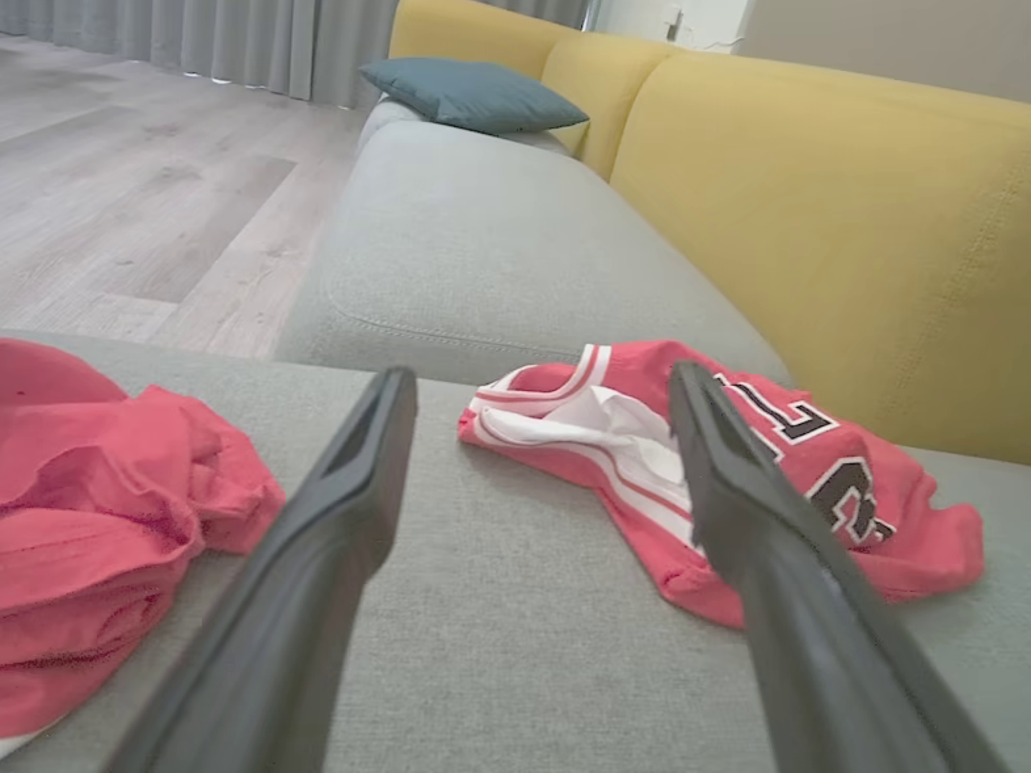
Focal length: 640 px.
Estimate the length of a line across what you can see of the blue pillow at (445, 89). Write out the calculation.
True span: about 64.3 cm
Edge pixels: (361, 72), (588, 118)
Apparent span = sqrt((588 - 361)^2 + (118 - 72)^2) = 232 px
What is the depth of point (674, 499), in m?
0.319
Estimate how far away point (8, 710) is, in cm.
18.0
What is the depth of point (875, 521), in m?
0.334
